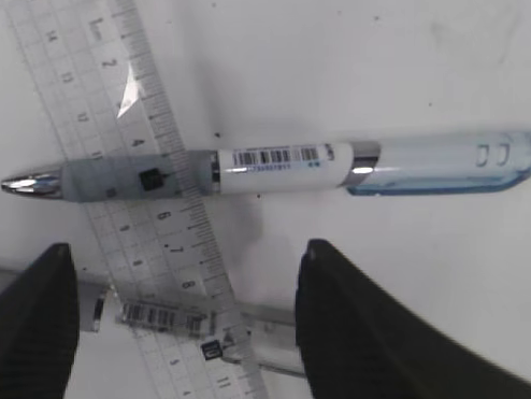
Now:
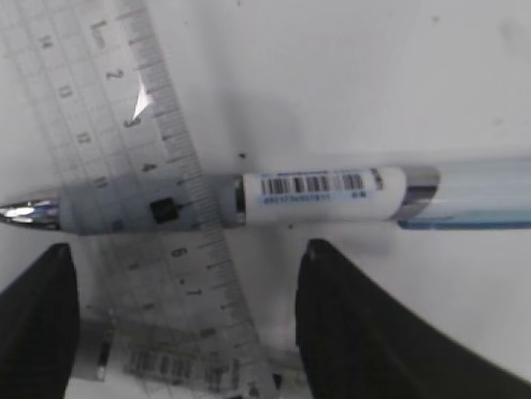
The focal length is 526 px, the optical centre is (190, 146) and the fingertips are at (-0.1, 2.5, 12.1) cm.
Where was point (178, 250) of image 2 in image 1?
[163, 213]
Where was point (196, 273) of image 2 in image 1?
[178, 233]
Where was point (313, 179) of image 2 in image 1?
[276, 152]
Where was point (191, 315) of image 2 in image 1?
[174, 270]
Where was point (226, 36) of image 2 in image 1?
[203, 31]
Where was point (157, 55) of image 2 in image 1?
[145, 47]
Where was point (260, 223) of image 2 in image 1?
[233, 191]
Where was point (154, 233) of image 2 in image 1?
[142, 199]
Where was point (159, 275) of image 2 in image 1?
[147, 235]
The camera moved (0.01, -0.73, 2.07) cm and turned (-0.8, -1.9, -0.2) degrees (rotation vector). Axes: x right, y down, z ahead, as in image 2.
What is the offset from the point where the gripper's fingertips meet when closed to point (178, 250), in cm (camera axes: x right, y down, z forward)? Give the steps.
In image 1: (163, 213)
Lens distortion: small
Without the rotation = (163, 213) rotated by (0.8, 1.9, 0.2) degrees = (180, 205)
Parallax in y = 205 − 250 = -45 px
Pixels from centre = 205 − 146 = 59 px
Depth = (focal length × move down − pixels from centre × move ahead) / parallax = (526 × (-0.73) − 59 × 2.07) / (-45) = (-383.98 − 122.13) / (-45) = -506.11 / (-45) = 11.2 cm
Right of the camera = (x − centre x) × depth / focal length = (178 − 190) × 11.2 / 526 = -0.3 cm
Down from the camera = (y − centre y) × depth / focal length = (250 − 146) × 11.2 / 526 = 2.2 cm
Offset = (right, down, depth) − fingertips = (-0.3, 2.2, 11.2) − (-0.1, 2.5, 12.1) = (-0.2, -0.3, -0.9) cm
Is that point where the fingertips would close? yes
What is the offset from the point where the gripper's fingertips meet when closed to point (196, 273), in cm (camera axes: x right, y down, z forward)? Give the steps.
In image 1: (178, 233)
Lens distortion: small
Without the rotation = (178, 233) rotated by (0.8, 1.9, 0.2) degrees = (195, 225)
Parallax in y = 225 − 273 = -48 px
Pixels from centre = 225 − 146 = 79 px
Depth = (focal length × move down − pixels from centre × move ahead) / parallax = (526 × (-0.73) − 79 × 2.07) / (-48) = (-383.98 − 163.53) / (-48) = -547.51 / (-48) = 11.4 cm
Right of the camera = (x − centre x) × depth / focal length = (196 − 190) × 11.4 / 526 = 0.1 cm
Down from the camera = (y − centre y) × depth / focal length = (273 − 146) × 11.4 / 526 = 2.8 cm
Offset = (right, down, depth) − fingertips = (0.1, 2.8, 11.4) − (-0.1, 2.5, 12.1) = (0.2, 0.3, -0.7) cm
Is that point where the fingertips would close? yes
